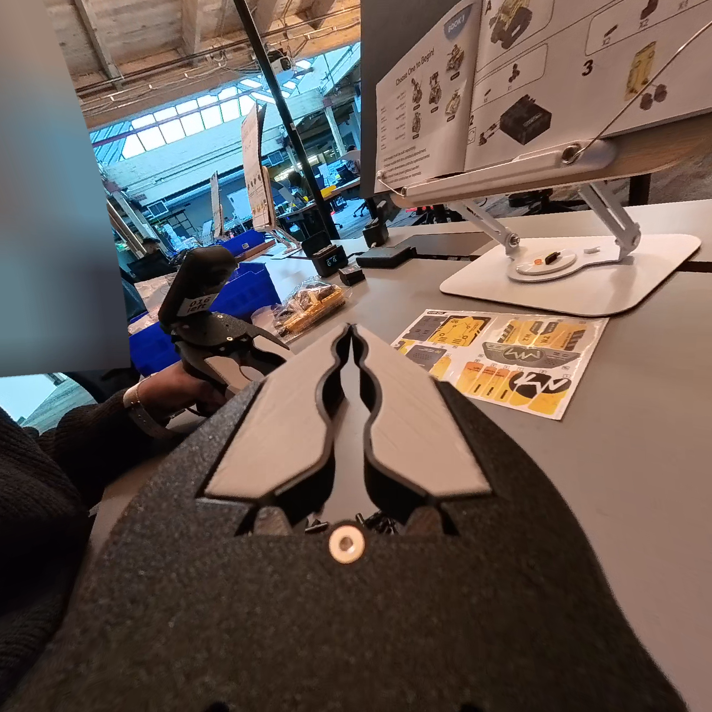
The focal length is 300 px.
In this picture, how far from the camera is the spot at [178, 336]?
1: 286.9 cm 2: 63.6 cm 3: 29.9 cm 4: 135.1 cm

3

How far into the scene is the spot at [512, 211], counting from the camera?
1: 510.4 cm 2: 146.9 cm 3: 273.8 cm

3

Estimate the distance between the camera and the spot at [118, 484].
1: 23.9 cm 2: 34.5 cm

2

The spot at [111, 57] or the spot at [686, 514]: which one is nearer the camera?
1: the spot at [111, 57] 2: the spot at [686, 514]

2

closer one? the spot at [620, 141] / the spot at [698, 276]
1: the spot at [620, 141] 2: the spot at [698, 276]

1

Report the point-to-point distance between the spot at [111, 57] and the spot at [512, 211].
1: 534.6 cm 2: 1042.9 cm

1

